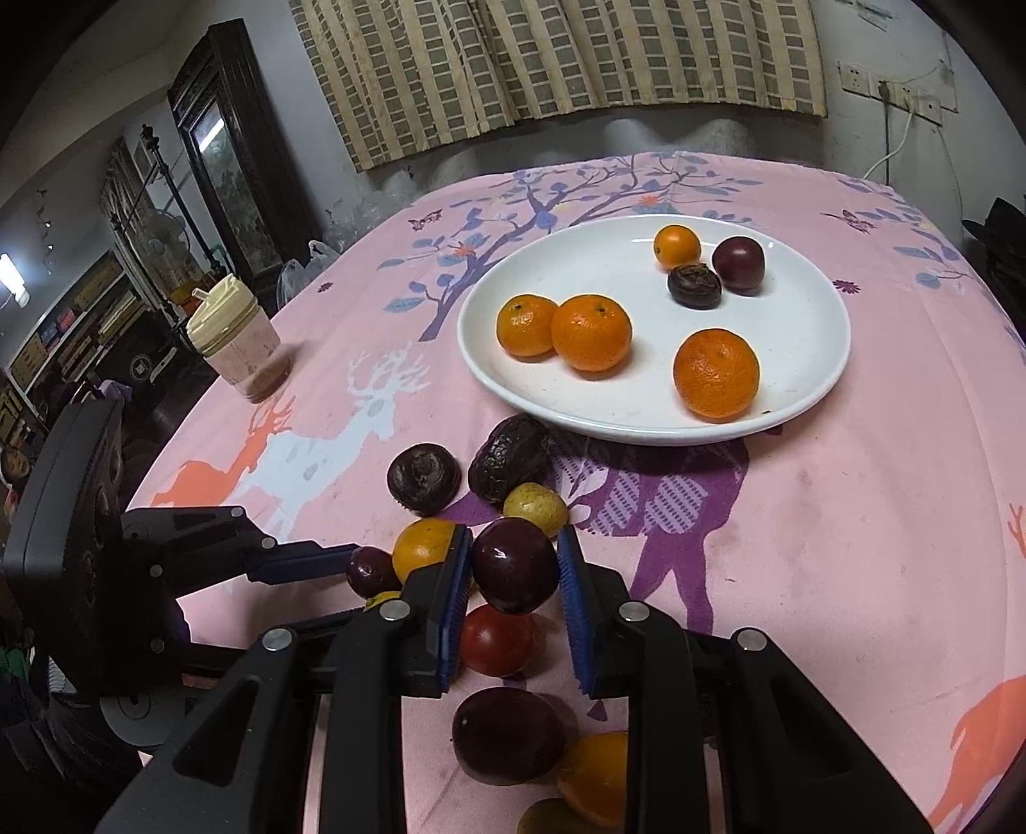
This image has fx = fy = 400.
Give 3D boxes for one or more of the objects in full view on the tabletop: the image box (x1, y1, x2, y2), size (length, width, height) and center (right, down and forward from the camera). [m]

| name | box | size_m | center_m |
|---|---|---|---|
| black dried date | [467, 414, 548, 507] | [0.040, 0.020, 0.034] | [0.002, 0.025, 0.178] |

